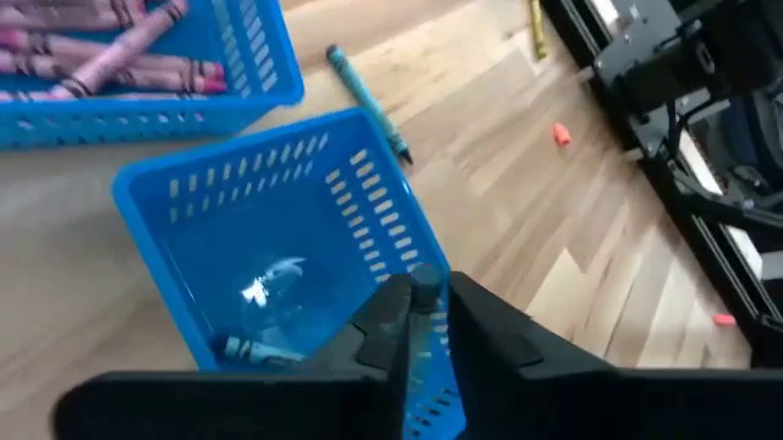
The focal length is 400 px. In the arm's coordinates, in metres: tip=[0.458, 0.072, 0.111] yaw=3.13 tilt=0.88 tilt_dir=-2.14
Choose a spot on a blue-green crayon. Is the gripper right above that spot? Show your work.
Blue-green crayon: pixel (426, 291)
Where the gripper would land: (292, 328)
Gap right in the picture: about -0.008 m (as if seen from straight overhead; perspective puts the point's pixel right of the landing spot)
Gap up in the picture: about -0.002 m
Picture right, in the arm's axes = (cos(yaw), sin(yaw)) = (cos(3.13), sin(3.13)) = (-1.000, 0.012)
Picture up, in the arm's axes = (-sin(yaw), cos(yaw)) = (-0.012, -1.000)
Move = gap right * picture right + gap up * picture up = -0.008 * (-1.000, 0.012) + (-0.002) * (-0.012, -1.000) = (0.008, 0.002) m
Target = tip + move = (0.458, 0.072) + (0.008, 0.002) = (0.466, 0.074) m
Length of the move = sqrt(0.008^2 + 0.002^2) = 0.008 m
Lined up (within 0.02 m)? 0.008 < 0.02, so yes
